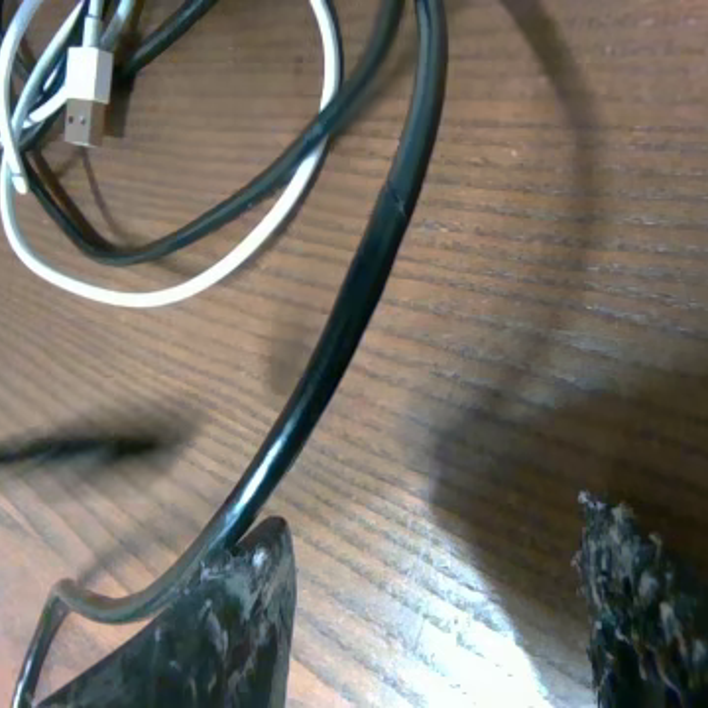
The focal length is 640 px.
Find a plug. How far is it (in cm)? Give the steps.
Location: (89, 61)
Edge pixels: (82, 144), (91, 48)
Size in pixels = √((91 - 82)² + (144 - 48)²) = 96 px
True size ≈ 2.6 cm
Depth = focal length × true size / size in pixels = 640 × 2.6 / 96 = 17.3 cm
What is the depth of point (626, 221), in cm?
9.8
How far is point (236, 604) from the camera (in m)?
0.070
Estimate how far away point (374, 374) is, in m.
0.125
